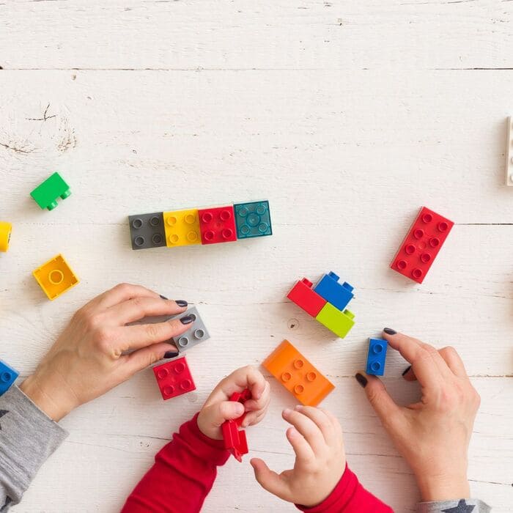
how wide the blue building block at (334, 290) is? Tell me briefly.
roughly 1.2 inches

How wide do my fingers need to spread to hold the yellow square block at (55, 277)? Tell me briefly.
About 1.3 inches across.

If I'm looking through this camera, how far away is the orange building block at (297, 374)? Tell me briefly.
The depth is 29.7 inches.

What's the real length of the orange building block at (297, 374), longest dimension? Tell me briefly.
Probably 2.4 inches.

I'd like to know the width of the orange building block at (297, 374). Tell me briefly.
I'd put it at 1.2 inches.

How broad is the plastic building block at (421, 245)? Tell me briefly.
About 1.3 inches across.

How far from the camera would you say the yellow square block at (55, 277) is? Tell me briefly.
Looks like 29.8 inches.

Report the longest visible dimension of the plastic building block at (421, 245). Tell me briefly.
I make the plastic building block at (421, 245) about 2.5 inches.

